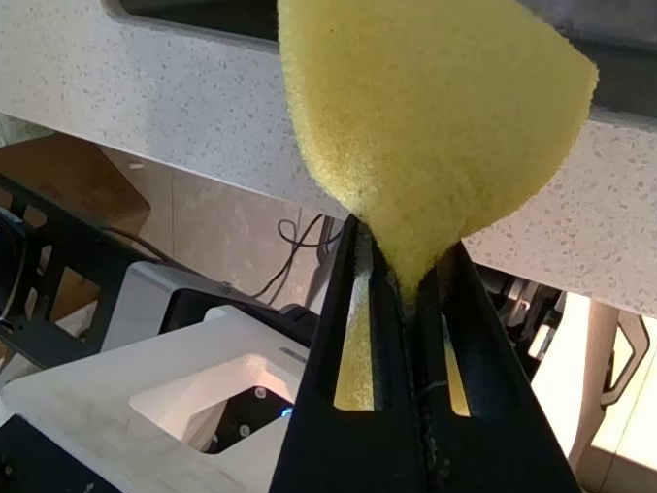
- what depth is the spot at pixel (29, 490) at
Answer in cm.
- 27.3 centimeters
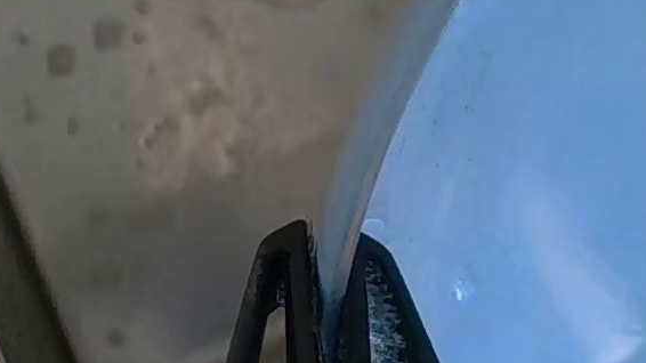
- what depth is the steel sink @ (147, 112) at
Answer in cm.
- 49.3 centimeters
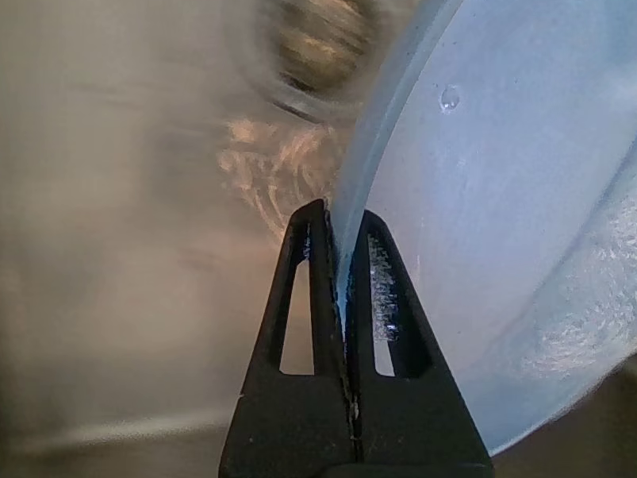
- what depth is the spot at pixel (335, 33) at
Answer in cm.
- 36.0 centimeters
